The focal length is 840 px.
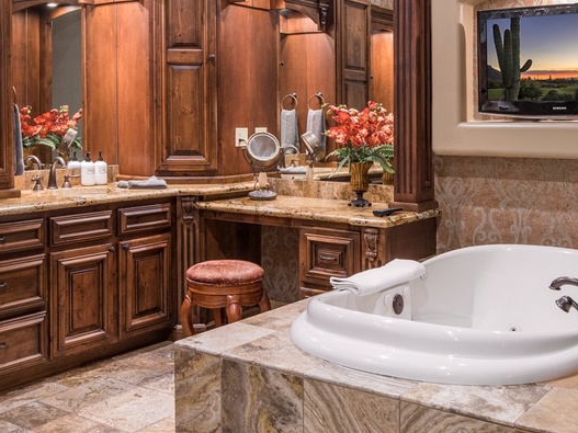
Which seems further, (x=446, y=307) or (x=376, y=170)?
(x=376, y=170)

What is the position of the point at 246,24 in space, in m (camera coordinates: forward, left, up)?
(4.76, 0.25, 1.11)

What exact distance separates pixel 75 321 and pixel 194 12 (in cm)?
179

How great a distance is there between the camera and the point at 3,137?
386cm

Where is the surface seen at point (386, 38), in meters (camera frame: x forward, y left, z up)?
(4.45, -0.52, 0.96)

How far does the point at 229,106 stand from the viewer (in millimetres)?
4767

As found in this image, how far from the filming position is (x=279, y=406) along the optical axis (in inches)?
93.1

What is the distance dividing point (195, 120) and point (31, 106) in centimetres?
88

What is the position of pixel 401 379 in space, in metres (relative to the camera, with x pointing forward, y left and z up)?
(2.25, -0.30, -0.43)

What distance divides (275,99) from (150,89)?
0.76 metres

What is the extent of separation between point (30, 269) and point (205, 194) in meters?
1.08

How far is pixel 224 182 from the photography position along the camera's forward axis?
4.69 meters

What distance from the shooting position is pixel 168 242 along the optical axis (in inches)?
175

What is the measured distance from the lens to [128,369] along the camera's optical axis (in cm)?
409

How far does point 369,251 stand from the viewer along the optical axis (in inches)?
153

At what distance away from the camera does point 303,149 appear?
190 inches

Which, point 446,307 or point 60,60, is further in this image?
point 60,60

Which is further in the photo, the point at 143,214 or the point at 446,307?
the point at 143,214

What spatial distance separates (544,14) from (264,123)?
1764 millimetres

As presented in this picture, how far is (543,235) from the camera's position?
13.1ft

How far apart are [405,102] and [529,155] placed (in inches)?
25.3
